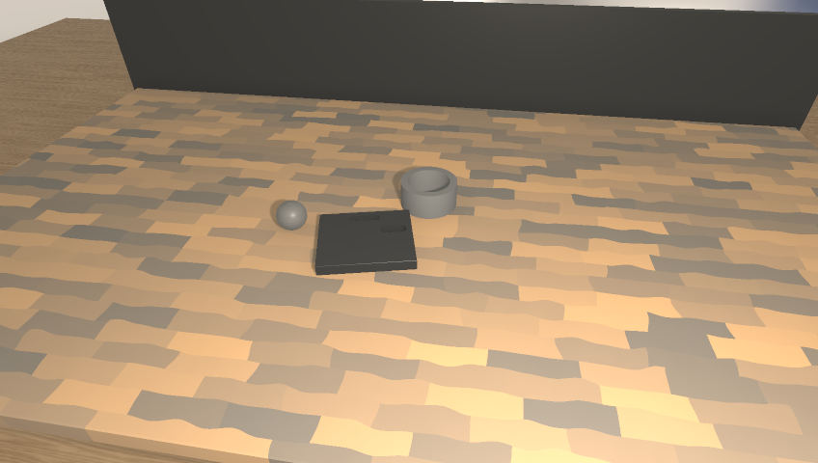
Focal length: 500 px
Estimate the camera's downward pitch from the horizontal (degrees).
~37°.
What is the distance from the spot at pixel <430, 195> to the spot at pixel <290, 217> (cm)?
~23.9 centimeters.
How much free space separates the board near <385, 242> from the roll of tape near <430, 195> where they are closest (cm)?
~0.8 centimeters.
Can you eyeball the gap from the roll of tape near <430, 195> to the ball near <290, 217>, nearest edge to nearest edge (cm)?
~17.1 centimeters.
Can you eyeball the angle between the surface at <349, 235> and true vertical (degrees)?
~90°.
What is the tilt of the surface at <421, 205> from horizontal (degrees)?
~90°.
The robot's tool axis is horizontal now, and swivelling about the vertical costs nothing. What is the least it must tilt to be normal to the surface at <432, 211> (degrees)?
~0°.
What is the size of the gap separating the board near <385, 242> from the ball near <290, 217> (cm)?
~2.1 centimeters.
